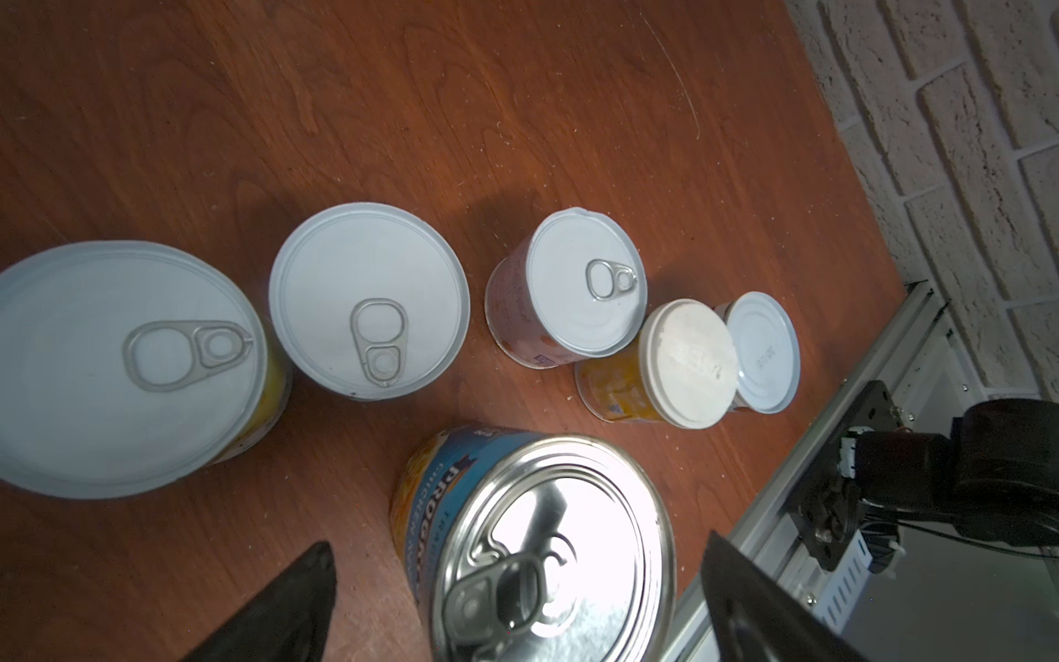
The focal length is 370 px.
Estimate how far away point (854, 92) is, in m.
0.47
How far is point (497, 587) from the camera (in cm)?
10.8
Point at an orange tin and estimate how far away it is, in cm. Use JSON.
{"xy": [659, 367], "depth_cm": 18.9}
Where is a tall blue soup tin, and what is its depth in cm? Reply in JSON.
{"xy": [545, 545], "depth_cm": 11.7}
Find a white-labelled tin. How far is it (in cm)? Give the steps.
Position in the image: (367, 304)
Edges: (282, 343), (456, 256)
Size in the image = √((456 - 282)² + (343 - 256)²) = 195 px
Actual size ≈ 7.4 cm
Distance = focal length × actual size / size in the image = 370 × 7.4 / 195 = 14.0 cm
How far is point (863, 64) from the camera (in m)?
0.45
